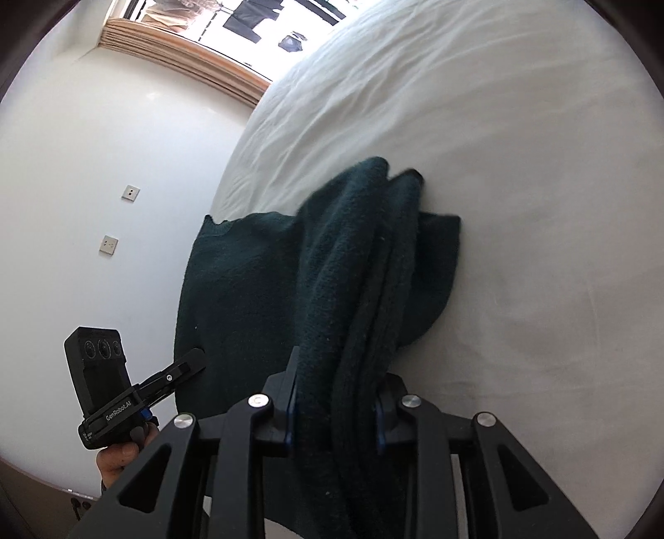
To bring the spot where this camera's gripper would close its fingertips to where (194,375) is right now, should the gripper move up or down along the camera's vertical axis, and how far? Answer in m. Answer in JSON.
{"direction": "down", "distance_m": 0.053}

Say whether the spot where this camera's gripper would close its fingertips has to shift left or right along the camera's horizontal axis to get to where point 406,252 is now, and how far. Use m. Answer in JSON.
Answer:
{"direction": "right", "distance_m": 0.031}

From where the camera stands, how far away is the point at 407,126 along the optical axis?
16.9cm

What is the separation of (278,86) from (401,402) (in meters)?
1.011

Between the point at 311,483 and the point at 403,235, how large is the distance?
0.107 m

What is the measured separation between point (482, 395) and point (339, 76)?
454mm

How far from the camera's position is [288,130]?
0.366 metres

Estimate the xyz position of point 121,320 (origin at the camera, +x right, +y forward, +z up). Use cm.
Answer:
(-105.4, 93.5, -17.1)

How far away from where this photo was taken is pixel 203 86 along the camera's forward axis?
4.801 feet

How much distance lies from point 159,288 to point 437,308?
1381 millimetres

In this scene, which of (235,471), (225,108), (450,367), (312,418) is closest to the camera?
(235,471)

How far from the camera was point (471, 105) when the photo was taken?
12.8 cm

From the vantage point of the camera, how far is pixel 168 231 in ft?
3.913

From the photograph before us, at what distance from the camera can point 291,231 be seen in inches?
8.07

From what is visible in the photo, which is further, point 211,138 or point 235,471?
point 211,138

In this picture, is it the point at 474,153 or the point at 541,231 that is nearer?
the point at 541,231

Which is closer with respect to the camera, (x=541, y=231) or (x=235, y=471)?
(x=235, y=471)

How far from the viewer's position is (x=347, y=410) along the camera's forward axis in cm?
7.9

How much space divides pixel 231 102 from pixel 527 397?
8.238 feet

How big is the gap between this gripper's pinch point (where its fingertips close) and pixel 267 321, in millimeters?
77

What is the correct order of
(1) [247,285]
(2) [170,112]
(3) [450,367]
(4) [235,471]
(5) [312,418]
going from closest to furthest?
(4) [235,471]
(5) [312,418]
(3) [450,367]
(1) [247,285]
(2) [170,112]

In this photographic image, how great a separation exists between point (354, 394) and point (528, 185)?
0.129m

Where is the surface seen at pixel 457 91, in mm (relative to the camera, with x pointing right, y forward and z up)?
(100, 140, 157)

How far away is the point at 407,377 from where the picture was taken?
12.4cm

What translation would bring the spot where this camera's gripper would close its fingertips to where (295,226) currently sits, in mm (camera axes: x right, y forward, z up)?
(-31, 73, 86)

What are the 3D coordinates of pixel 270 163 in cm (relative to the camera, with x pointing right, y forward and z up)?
(-10.0, 36.5, 19.8)

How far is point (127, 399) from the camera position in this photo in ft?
0.625
